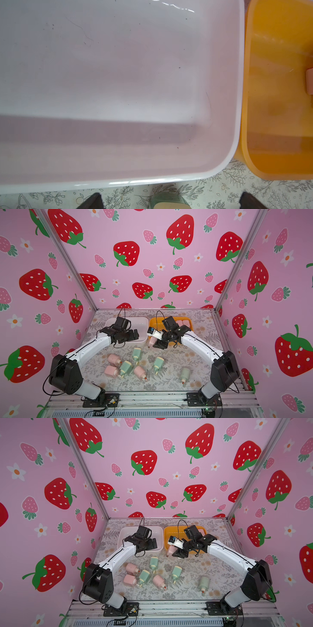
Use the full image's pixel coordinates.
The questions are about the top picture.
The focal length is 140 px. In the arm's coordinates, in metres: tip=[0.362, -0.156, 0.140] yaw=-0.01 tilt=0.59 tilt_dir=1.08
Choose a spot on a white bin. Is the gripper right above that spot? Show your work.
White bin: at (106, 72)
Where the gripper would land: (156, 169)
Offset right in the picture ≈ -0.059 m
Offset up in the picture ≈ 0.112 m
Picture right, in the arm's axes = (cos(yaw), sin(yaw)) = (cos(-0.01), sin(-0.01)) = (1.000, -0.010)
Picture up, in the arm's axes = (-sin(yaw), cos(yaw)) = (0.010, 1.000)
Move = offset right × picture right + offset up × picture up = -0.059 × (1.000, -0.010) + 0.112 × (0.010, 1.000) = (-0.058, 0.113) m
Goal = tip + move = (0.362, -0.156) + (-0.058, 0.113) = (0.304, -0.043) m
Length of the move = √((-0.058)² + 0.113²) = 0.127 m
Lined up (within 0.02 m)? 0.127 ≥ 0.02, so no
